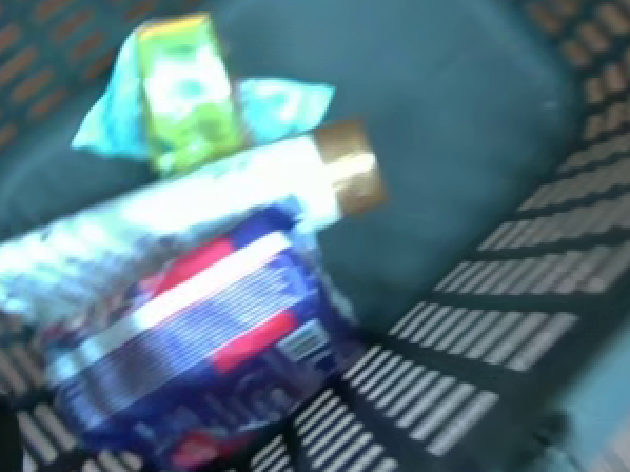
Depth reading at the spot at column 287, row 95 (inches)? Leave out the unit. 16.2
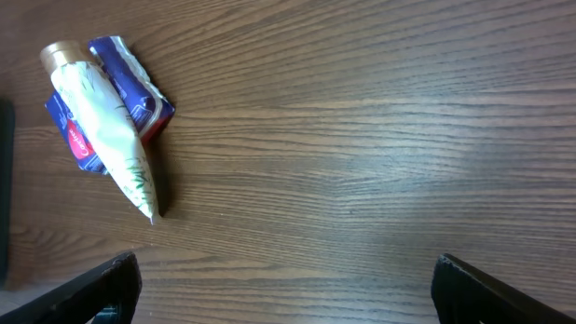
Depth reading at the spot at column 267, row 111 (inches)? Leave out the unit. 12.7
